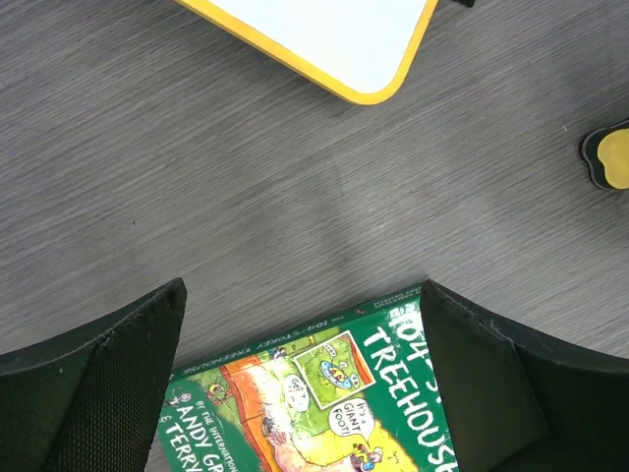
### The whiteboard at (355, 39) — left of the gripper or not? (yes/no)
no

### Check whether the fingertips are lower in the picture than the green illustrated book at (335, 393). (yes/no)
no

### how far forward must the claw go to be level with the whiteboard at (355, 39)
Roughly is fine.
approx. 12 cm

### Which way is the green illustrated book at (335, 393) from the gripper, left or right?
right

